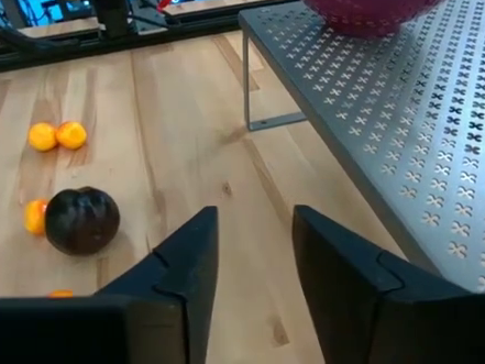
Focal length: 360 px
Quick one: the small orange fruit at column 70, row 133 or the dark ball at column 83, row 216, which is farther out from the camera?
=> the small orange fruit
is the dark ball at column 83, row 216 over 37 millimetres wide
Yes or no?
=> yes
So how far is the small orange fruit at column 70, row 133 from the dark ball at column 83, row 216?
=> 16.7 centimetres
